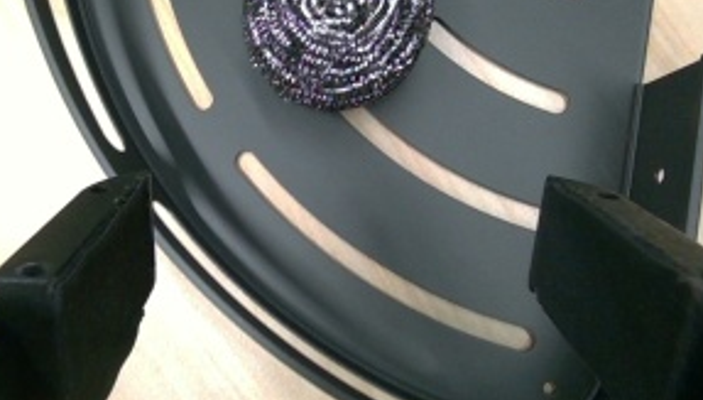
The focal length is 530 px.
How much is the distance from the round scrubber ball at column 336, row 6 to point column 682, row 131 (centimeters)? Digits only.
10.5
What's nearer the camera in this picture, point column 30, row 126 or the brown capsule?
Can't see any brown capsule.
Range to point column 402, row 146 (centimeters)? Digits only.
19.0
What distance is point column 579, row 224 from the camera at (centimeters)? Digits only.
8.9
